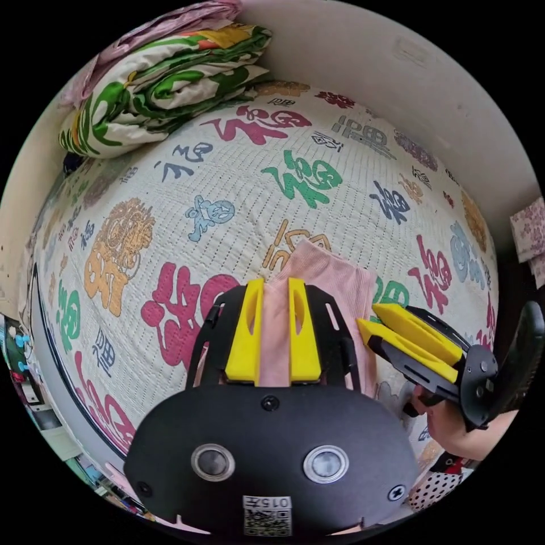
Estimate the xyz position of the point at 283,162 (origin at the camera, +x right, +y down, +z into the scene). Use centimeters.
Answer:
(1.1, -15.5, 18.0)

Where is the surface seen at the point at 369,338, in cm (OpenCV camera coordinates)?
(8.2, 5.2, 11.9)

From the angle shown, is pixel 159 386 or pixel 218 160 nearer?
pixel 159 386

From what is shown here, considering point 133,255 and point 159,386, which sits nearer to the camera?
point 159,386

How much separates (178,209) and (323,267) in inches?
6.85

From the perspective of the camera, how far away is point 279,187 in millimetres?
168

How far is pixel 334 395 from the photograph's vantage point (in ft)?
0.153

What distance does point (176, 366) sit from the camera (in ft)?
0.383

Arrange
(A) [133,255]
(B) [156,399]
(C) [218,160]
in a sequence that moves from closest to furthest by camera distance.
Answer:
(B) [156,399] < (A) [133,255] < (C) [218,160]

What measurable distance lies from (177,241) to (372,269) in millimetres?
206

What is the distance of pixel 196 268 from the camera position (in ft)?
0.461

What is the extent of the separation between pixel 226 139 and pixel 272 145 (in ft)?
0.257

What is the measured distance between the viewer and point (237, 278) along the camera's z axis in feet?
0.458

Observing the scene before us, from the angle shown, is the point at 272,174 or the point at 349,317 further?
the point at 272,174

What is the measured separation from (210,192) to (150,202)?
0.092m

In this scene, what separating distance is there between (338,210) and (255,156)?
136 mm

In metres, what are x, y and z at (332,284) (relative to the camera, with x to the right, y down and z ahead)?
(0.053, 0.005, 0.142)

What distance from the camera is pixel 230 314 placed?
0.088 meters

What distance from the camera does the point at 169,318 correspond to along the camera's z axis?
0.127 meters

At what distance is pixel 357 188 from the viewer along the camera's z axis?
17.5 centimetres

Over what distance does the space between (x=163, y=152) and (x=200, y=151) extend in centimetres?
8.8

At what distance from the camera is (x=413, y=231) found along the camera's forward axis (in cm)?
16.6

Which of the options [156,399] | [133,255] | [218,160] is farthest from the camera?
[218,160]
